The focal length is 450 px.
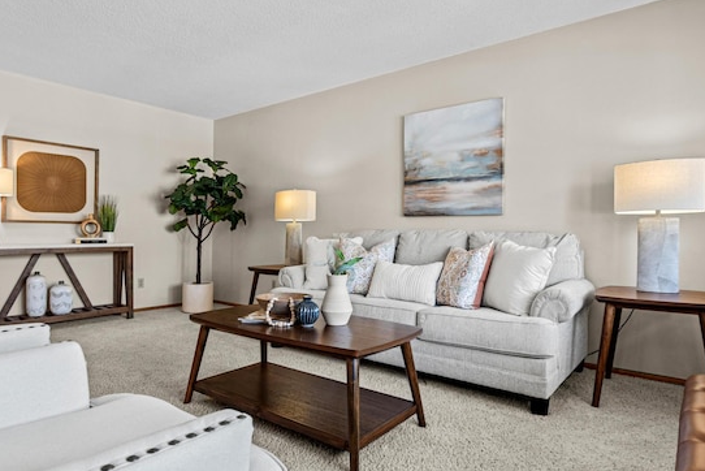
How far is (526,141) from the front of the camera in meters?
3.33

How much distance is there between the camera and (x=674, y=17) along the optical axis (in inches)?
109

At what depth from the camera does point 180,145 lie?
5.56m

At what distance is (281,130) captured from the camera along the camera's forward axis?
16.8 feet

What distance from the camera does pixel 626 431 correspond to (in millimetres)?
2087

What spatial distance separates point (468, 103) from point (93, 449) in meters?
3.37

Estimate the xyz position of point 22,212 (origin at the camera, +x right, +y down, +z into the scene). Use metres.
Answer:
(-3.16, -0.22, 4.36)

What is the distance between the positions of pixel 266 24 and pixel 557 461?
3.13m

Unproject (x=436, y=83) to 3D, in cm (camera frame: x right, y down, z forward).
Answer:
(72, -131, 381)

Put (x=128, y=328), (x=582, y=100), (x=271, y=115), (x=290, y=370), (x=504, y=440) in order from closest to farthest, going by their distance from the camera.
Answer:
1. (x=504, y=440)
2. (x=290, y=370)
3. (x=582, y=100)
4. (x=128, y=328)
5. (x=271, y=115)

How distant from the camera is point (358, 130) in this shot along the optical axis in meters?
4.37

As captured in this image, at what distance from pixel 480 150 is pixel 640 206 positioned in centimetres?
132

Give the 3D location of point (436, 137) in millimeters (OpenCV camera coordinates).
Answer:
(716, -836, 3770)

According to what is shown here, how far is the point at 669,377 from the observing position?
2781 millimetres

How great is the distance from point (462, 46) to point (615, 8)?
106 centimetres

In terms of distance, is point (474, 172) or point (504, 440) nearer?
point (504, 440)

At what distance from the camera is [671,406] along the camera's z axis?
2.38 m

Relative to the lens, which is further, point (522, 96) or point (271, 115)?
point (271, 115)

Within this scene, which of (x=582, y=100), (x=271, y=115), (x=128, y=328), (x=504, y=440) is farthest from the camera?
(x=271, y=115)

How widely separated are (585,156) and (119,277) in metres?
4.71

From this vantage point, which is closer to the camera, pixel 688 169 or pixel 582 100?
pixel 688 169

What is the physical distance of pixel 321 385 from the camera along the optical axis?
7.76ft

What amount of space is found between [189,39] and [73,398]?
116 inches
